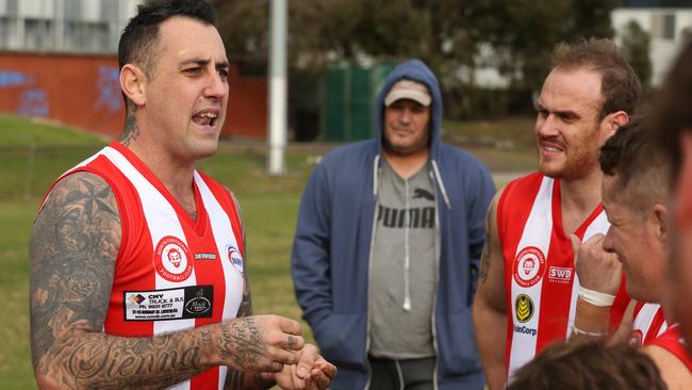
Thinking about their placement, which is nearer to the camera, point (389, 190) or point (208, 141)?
point (208, 141)

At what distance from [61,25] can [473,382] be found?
34303 millimetres

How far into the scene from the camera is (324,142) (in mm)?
37094

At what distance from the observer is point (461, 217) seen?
6.09m

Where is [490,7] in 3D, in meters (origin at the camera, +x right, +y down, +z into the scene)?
(5.72, -7.41, 42.84)

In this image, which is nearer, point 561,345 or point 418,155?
point 561,345

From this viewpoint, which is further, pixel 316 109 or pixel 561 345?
pixel 316 109

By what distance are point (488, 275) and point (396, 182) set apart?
5.09ft

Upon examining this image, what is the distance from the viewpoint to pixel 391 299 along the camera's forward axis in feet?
19.7

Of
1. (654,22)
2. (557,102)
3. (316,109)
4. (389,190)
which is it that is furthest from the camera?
(654,22)

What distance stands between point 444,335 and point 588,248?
247 cm

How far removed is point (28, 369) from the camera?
9133mm

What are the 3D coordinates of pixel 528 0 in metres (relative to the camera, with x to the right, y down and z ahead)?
(7.10, -7.56, 42.00)

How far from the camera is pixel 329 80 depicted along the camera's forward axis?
37656 mm

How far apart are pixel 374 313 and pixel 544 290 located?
72.6 inches

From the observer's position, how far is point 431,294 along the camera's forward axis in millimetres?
6062

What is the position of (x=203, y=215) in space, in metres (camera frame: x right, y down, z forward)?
(-0.50, 0.07, 3.80)

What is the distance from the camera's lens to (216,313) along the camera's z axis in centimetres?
362

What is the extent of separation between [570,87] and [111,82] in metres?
32.8

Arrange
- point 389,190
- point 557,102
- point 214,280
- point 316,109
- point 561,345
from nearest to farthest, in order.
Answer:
point 561,345 < point 214,280 < point 557,102 < point 389,190 < point 316,109

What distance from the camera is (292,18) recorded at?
3738cm

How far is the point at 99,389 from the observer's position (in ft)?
10.7

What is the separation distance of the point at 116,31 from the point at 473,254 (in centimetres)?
3476
